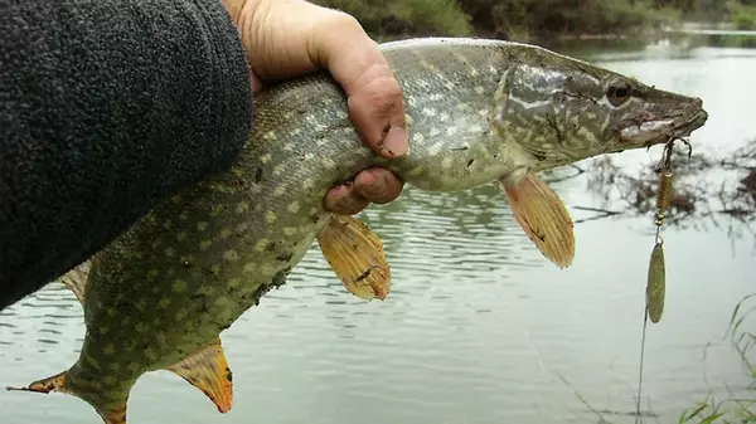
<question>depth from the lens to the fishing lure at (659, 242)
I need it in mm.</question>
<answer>About 675 millimetres.</answer>
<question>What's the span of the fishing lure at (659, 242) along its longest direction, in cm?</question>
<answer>About 8 centimetres.</answer>
